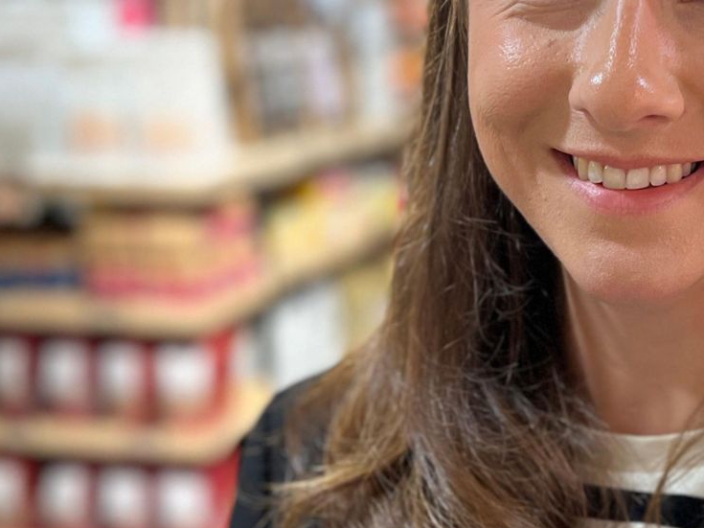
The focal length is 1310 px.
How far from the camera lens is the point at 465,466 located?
1223 mm

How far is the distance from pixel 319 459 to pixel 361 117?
3.23 metres

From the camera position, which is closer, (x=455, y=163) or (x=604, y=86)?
(x=604, y=86)

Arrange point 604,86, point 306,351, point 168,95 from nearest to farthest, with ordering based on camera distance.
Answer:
point 604,86 → point 168,95 → point 306,351

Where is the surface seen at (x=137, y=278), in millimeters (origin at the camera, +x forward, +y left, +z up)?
(3563, 542, -33)

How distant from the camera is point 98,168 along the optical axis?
3.53 metres

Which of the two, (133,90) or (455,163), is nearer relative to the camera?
(455,163)

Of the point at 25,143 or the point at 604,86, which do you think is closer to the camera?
the point at 604,86

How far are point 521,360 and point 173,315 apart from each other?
230 centimetres

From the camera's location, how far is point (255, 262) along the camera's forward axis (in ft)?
12.6

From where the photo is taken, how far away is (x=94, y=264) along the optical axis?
3608mm

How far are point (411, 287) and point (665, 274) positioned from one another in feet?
1.30

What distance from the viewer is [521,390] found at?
4.14ft

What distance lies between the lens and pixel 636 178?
39.1 inches

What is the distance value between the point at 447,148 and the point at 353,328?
335 cm

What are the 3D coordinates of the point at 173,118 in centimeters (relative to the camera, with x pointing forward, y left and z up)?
(347, 44, 38)

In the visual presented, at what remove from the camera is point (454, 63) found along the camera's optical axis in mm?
1241

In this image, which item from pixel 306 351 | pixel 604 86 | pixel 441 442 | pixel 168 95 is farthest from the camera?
pixel 306 351

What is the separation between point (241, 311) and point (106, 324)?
14.0 inches

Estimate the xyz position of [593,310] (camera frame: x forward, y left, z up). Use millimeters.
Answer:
(1192, -221, -44)

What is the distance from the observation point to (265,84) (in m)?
3.85

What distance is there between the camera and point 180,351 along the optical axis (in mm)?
3619

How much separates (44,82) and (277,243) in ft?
2.65
